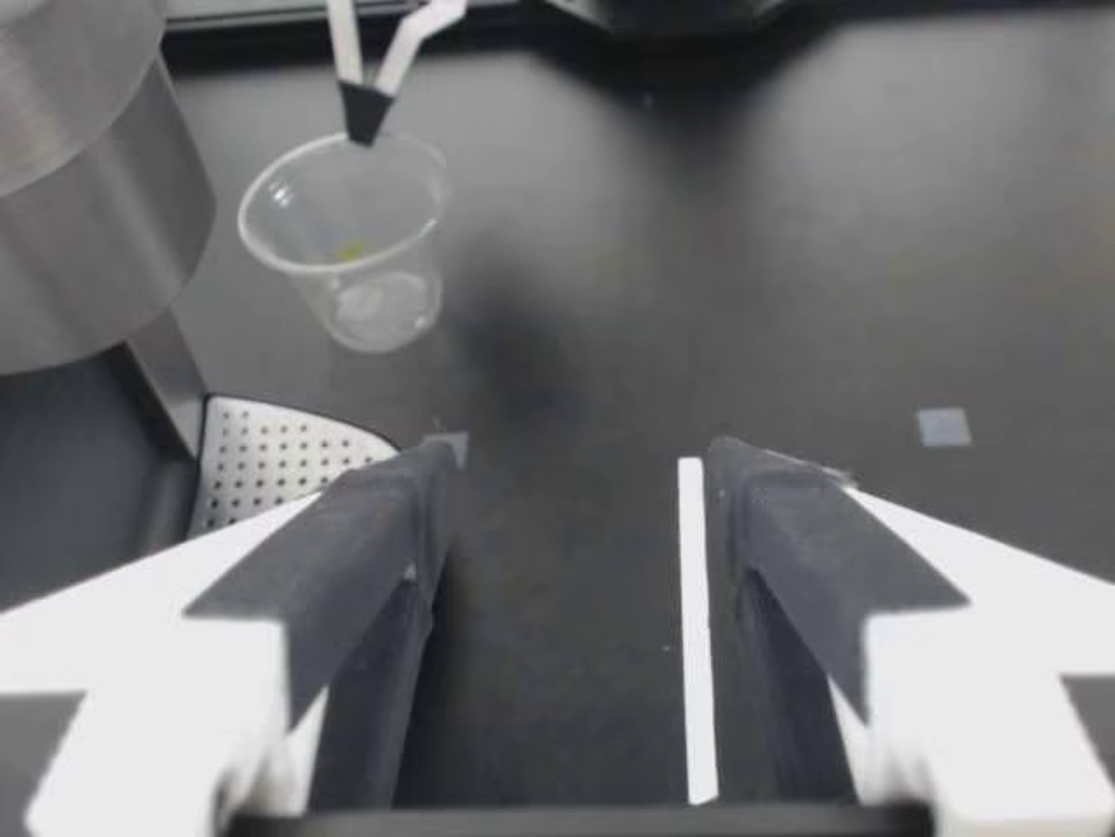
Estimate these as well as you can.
For a two-finger grasp, how wide is the cup in centimeters? Roughly is fine. 8 cm
Range to the cup in centimeters? Roughly is fine. 54 cm
